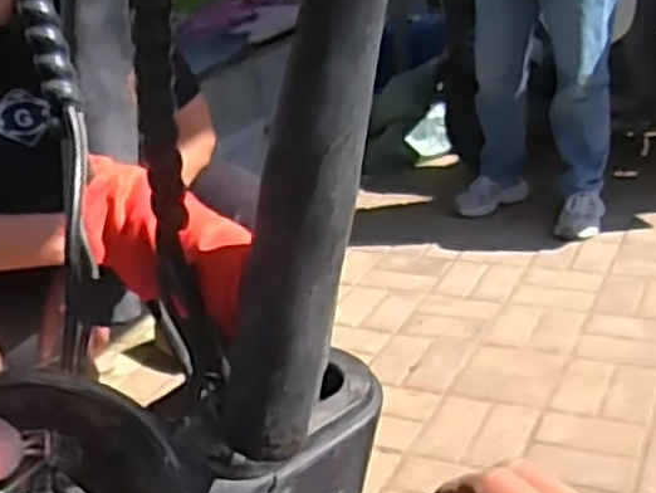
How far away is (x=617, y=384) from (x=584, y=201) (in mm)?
700

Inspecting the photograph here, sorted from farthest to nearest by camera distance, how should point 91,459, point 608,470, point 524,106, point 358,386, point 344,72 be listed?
point 524,106 → point 608,470 → point 358,386 → point 91,459 → point 344,72

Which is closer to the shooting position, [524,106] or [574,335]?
[574,335]

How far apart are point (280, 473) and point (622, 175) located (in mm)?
2272

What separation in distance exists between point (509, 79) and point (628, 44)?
1.363 ft

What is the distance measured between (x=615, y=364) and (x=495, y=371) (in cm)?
23.2

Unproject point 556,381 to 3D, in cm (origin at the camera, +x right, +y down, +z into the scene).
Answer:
(43.9, 25.9, 157.7)

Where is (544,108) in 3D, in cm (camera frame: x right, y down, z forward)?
(56.8, -35.7, 220.3)

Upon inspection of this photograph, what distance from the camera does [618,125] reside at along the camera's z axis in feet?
8.041

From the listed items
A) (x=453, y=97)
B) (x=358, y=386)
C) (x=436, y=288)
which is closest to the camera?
(x=358, y=386)

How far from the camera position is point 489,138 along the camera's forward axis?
2.291 metres

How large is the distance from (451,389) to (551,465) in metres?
0.312

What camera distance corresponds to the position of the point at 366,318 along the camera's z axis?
194.9 centimetres

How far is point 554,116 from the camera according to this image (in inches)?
81.32

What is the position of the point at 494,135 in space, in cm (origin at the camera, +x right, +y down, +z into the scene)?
(45.3, -29.9, 228.9)

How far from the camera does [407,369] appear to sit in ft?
5.657

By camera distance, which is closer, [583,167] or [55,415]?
[55,415]

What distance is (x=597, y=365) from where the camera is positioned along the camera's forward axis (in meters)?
1.596

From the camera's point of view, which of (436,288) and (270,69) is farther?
(270,69)

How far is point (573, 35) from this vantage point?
1932 millimetres

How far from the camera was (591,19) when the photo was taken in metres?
1.916

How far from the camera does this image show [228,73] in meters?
2.507

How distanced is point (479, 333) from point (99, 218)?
147.9cm
